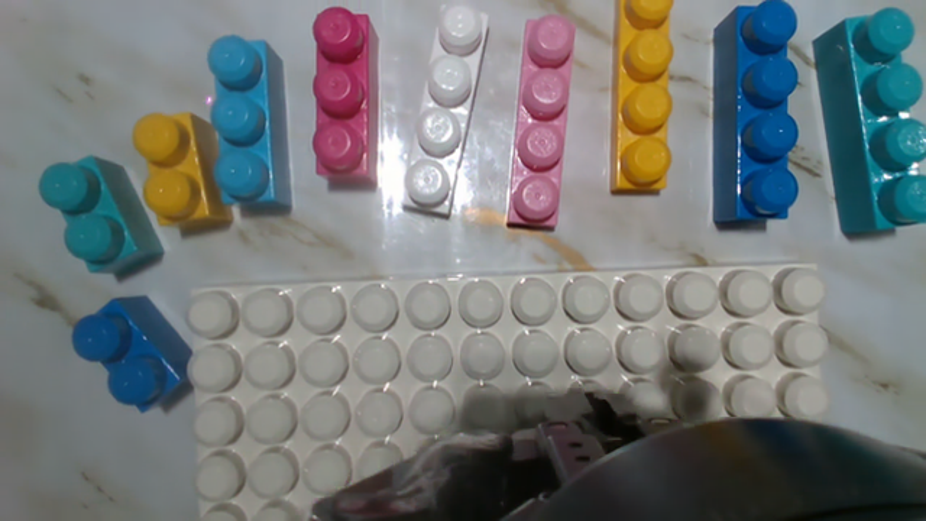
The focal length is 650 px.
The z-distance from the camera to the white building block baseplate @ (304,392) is 395 mm.
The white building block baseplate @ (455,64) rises 38 mm from the table.
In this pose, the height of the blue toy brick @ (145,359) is 55 mm.
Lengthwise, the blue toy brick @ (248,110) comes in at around 96 mm.
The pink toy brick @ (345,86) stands 58 mm high.
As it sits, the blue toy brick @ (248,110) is 57 mm tall.
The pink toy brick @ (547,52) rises 39 mm from the table.
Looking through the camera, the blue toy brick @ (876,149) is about 386 mm away.
